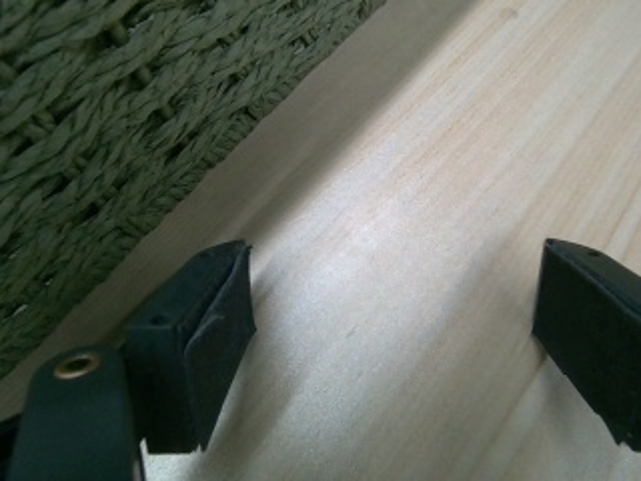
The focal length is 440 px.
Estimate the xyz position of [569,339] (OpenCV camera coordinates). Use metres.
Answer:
(0.046, 0.018, 0.076)

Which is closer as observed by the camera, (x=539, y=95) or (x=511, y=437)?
(x=511, y=437)

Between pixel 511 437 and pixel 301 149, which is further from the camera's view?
pixel 301 149

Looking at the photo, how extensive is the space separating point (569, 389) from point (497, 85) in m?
0.090

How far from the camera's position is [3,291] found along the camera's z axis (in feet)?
0.305

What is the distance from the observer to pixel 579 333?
0.074 m

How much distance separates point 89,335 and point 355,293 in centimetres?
6.0

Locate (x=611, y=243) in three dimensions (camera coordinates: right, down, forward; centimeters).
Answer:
(7.7, 0.1, 10.8)

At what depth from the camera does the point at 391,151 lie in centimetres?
12.3

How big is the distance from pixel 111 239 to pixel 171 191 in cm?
1.9

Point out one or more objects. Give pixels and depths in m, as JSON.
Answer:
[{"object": "basket wall", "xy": [49, 121], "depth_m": 0.079}]

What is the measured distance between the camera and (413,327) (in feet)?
0.338

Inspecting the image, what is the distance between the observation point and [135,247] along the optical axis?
11.5 cm

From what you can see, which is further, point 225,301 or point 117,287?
point 117,287

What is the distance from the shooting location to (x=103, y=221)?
0.103m

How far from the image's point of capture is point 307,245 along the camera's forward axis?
0.113 meters

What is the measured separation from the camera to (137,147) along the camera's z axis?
0.322ft

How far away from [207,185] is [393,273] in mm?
56
